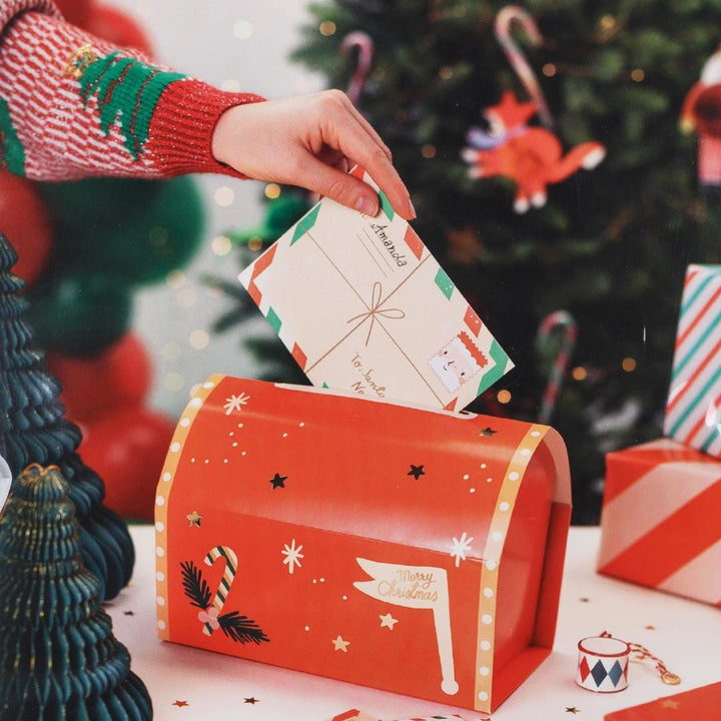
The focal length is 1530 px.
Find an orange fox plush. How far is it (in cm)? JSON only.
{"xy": [524, 152], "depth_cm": 137.1}
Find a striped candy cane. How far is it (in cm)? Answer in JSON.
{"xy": [519, 55], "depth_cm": 133.2}
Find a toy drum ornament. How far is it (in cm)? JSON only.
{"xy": [603, 664], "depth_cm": 84.2}
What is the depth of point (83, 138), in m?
0.925
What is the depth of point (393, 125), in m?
1.319
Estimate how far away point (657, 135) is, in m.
1.358
